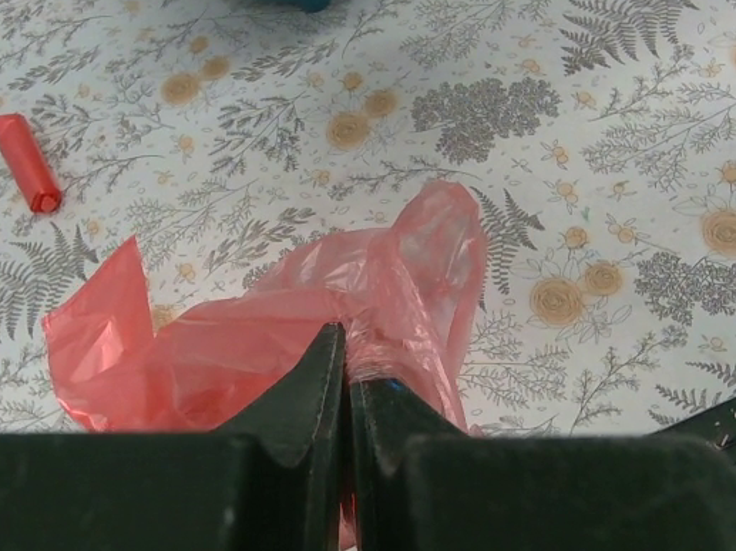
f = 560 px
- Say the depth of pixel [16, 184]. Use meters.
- 0.536 m
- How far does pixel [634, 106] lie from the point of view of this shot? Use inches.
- 19.3 in
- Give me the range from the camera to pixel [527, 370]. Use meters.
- 0.425 m
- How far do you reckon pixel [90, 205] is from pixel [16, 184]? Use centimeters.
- 9.0 cm
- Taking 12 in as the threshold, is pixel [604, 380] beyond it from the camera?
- yes
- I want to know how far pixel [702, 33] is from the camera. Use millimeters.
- 506 mm
